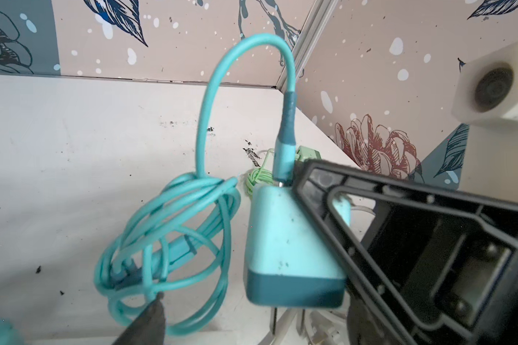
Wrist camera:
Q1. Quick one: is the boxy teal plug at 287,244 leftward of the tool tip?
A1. No.

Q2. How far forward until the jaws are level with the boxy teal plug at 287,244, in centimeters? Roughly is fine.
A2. About 1 centimeter.

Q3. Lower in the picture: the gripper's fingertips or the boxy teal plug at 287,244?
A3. The gripper's fingertips are lower in the picture.

